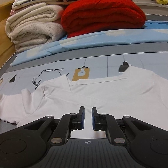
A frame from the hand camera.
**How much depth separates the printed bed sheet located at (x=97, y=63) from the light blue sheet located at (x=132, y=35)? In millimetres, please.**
about 72 mm

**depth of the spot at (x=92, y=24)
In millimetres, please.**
about 647 mm

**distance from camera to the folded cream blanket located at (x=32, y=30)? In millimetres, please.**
about 688 mm

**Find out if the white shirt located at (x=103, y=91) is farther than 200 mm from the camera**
yep

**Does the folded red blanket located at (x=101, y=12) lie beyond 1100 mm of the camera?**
nope

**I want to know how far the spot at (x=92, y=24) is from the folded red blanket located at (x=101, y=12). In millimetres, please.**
about 112 mm

